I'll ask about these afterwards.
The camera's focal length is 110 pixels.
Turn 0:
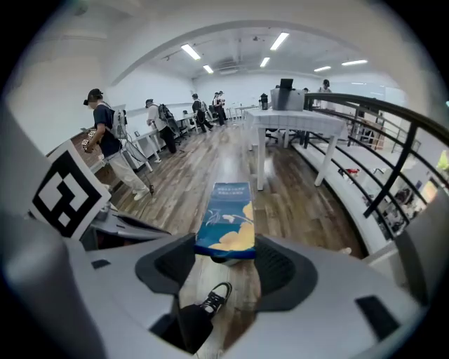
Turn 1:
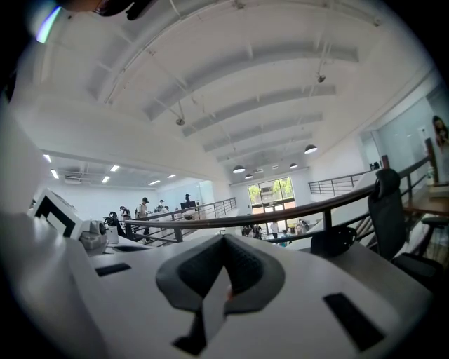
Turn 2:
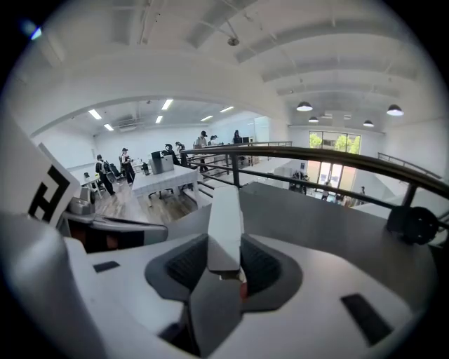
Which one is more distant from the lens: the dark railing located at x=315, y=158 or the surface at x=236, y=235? The dark railing located at x=315, y=158
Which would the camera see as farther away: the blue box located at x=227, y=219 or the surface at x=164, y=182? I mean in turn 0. The surface at x=164, y=182
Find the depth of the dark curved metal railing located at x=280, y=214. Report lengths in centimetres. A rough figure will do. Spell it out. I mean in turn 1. Seventy-two centimetres
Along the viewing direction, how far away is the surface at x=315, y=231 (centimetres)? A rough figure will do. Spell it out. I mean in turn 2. Thirty-one centimetres
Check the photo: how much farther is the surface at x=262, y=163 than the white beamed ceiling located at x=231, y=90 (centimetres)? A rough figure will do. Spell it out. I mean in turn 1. Three hundred seventy-nine centimetres
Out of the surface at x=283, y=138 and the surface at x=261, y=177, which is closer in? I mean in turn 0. The surface at x=261, y=177
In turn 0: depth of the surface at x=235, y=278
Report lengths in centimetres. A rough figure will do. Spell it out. Fifty-four centimetres
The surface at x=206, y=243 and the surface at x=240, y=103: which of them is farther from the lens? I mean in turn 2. The surface at x=240, y=103
